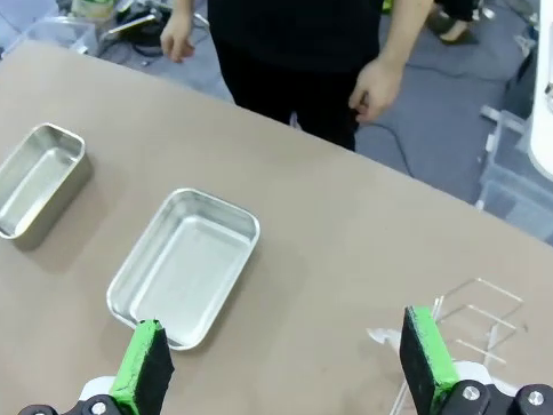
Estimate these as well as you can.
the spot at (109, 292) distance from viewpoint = 458 millimeters
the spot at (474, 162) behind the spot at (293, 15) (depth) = 1148 millimeters
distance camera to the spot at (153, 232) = 526 millimeters
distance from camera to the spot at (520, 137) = 1798 millimeters
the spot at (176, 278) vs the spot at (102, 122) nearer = The spot at (176, 278)
